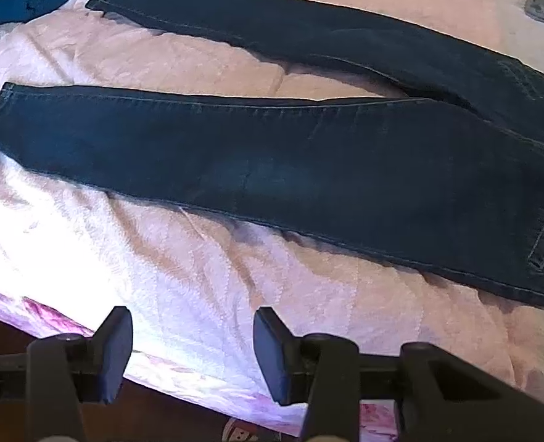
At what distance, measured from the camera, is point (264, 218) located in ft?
1.510

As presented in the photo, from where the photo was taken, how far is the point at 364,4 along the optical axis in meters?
0.734

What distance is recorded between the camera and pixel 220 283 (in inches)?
16.93

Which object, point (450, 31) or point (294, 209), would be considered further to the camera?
point (450, 31)

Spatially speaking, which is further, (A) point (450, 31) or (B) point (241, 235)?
(A) point (450, 31)

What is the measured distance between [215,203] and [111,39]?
367mm

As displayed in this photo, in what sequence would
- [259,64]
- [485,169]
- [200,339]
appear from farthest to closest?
[259,64] > [485,169] > [200,339]

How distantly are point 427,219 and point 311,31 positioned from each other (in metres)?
0.359

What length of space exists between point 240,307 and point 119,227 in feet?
0.481

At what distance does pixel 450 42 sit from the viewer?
670 millimetres

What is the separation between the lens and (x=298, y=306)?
42.0 cm

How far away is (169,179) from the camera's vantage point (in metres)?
0.481

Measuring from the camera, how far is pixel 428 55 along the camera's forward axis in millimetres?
640

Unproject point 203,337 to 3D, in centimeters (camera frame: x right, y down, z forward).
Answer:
(-6.3, 11.1, 42.8)

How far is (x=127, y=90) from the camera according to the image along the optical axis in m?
0.561

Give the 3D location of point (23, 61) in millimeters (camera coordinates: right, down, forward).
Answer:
(-365, -242, 593)

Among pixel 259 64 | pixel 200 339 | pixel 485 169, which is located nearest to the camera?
pixel 200 339

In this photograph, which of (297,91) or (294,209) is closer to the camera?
(294,209)

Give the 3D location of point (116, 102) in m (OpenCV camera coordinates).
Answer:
(-0.194, -0.152, 0.548)

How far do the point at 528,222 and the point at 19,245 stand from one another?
583 mm

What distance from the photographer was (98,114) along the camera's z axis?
0.536 meters

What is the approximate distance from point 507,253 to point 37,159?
54.4 centimetres

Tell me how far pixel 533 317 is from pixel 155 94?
52.1 centimetres
